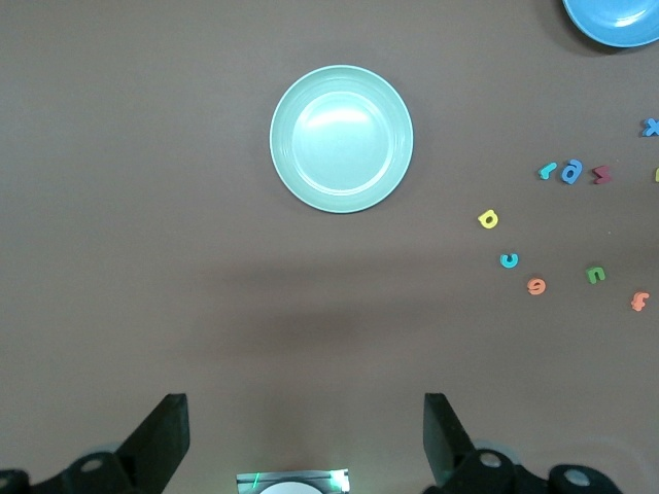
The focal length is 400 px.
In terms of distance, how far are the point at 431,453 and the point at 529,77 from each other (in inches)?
22.86

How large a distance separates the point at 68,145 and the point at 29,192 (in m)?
0.09

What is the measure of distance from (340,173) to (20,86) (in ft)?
1.51

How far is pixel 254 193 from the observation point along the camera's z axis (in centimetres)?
58.6

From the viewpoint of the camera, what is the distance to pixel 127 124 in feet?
1.84

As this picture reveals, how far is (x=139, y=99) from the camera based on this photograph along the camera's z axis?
1.820 feet

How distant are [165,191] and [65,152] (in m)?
0.15

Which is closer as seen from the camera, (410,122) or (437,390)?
(410,122)

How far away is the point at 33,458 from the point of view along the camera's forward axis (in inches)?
26.41

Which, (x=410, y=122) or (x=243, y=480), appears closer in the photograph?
(x=410, y=122)

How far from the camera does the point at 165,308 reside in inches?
24.40

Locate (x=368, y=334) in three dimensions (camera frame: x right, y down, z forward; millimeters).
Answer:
(56, 133, 636)

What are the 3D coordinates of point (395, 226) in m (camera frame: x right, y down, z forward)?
(0.095, -0.037, 0.601)

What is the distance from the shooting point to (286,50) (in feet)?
1.79

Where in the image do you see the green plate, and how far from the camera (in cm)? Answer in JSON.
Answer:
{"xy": [340, 139], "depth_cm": 56.6}

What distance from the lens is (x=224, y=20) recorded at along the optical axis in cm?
53.6

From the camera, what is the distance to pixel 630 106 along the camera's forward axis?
0.57m

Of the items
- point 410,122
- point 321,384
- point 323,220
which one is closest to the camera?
point 410,122
